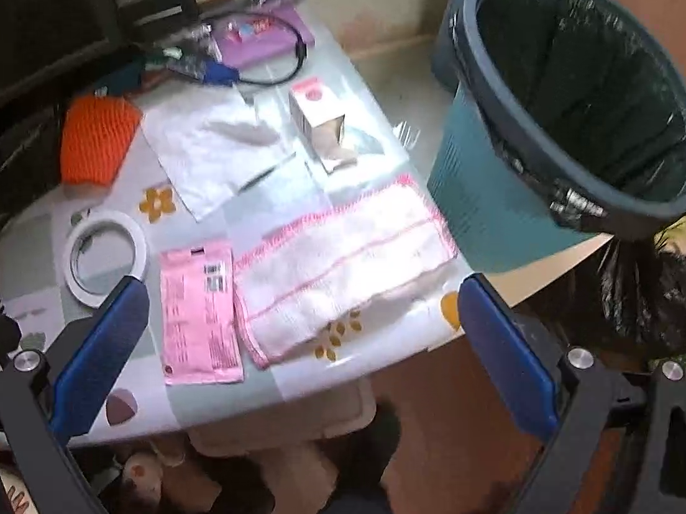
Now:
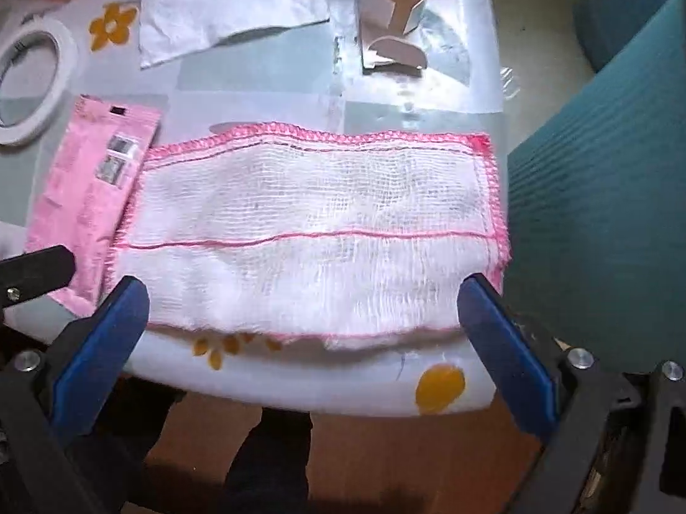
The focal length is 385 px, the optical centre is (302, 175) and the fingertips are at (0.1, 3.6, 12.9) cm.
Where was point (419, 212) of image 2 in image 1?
[393, 224]
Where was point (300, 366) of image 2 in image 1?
[376, 331]
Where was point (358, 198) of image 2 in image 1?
[362, 231]
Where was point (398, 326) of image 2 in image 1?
[412, 276]
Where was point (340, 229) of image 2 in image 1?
[363, 247]
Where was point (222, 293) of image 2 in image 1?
[322, 305]
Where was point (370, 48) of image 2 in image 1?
[326, 159]
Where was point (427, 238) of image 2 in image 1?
[403, 233]
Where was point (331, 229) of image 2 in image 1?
[359, 249]
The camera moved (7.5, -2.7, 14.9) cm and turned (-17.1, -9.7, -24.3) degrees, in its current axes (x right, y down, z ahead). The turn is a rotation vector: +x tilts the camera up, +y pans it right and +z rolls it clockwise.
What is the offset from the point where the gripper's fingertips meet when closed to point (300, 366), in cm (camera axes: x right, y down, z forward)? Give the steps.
In image 1: (376, 331)
Lens distortion: noticeable, but triangulation still works here
Without the rotation = (376, 331) rotated by (17.1, 9.7, 24.3) degrees = (390, 243)
Shift in y = 243 − 366 = -123 px
Pixels from centre = 243 − 175 = 68 px
Depth = (focal length × move down − pixels from centre × move ahead) / shift = (385 × (-2.7) − 68 × 14.9) / (-123) = (-1039.5 − 1013.2) / (-123) = -2052.7 / (-123) = 16.7 cm
Right of the camera ≈ -0.1 cm
Down from the camera ≈ 9.1 cm
Offset = (right, down, depth) − fingertips = (-0.1, 9.1, 16.7) − (0.1, 3.6, 12.9) = (-0.2, 5.5, 3.8) cm
Would the fingertips close on that exact spot? no
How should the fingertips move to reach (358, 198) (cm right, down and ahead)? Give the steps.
In image 1: (362, 231)
Lens distortion: small
Without the rotation = (362, 231) rotated by (17.1, 9.7, 24.3) degrees = (424, 153)
Shift in x = 424 − 358 = 66 px
Pixels from centre = 424 − 302 = 122 px
Depth = (focal length × move right − pixels from centre × move ahead) / shift = (385 × 7.5 − 122 × 14.9) / 66 = (2887.5 − 1817.8) / 66 = 1069.7 / 66 = 16.2 cm
Right of the camera = (x − centre x) × depth / focal length = (358 − 302) × 16.2 / 385 = 2.4 cm
Down from the camera = (y − centre y) × depth / focal length = (198 − 175) × 16.2 / 385 = 1.0 cm
Offset = (right, down, depth) − fingertips = (2.4, 1.0, 16.2) − (0.1, 3.6, 12.9) = (2.3, -2.6, 3.3) cm
Would the fingertips close on that exact spot? no
